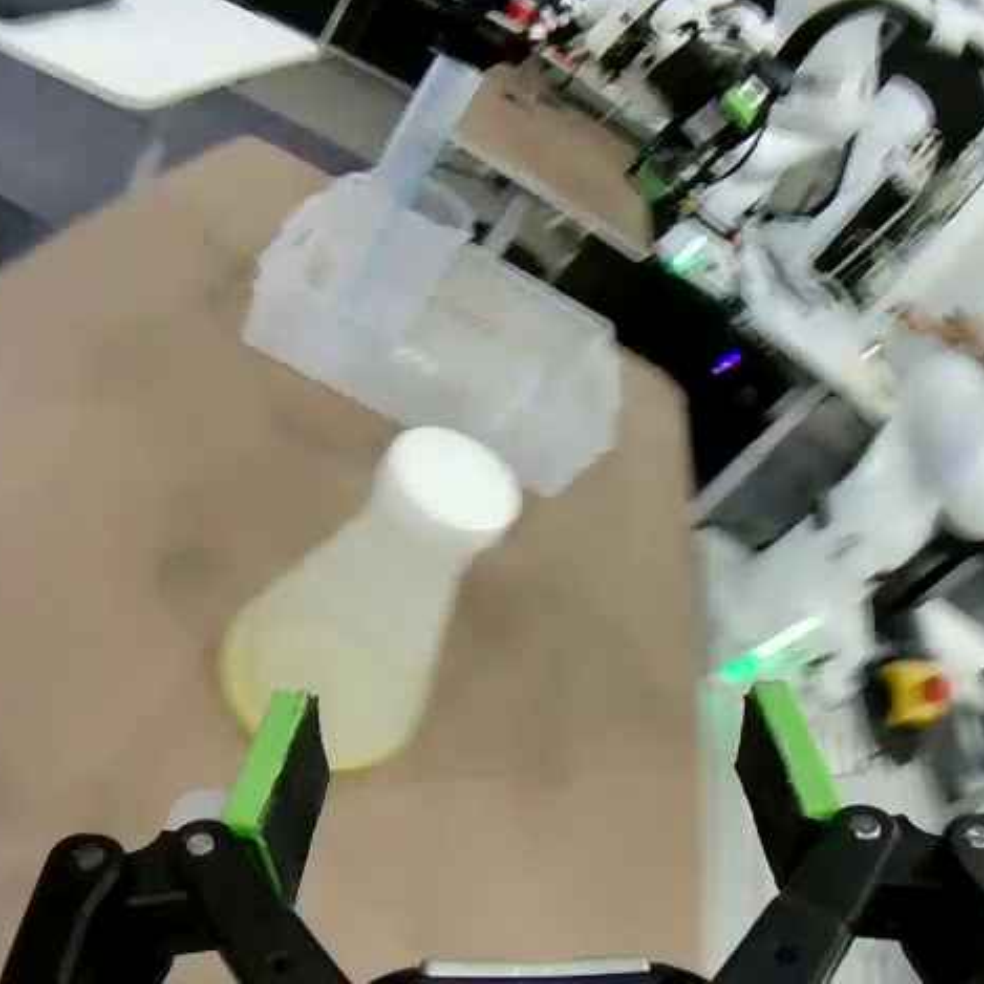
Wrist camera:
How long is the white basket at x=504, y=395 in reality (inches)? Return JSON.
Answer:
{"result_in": 11.6}
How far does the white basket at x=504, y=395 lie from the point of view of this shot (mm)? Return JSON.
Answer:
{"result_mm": 530}
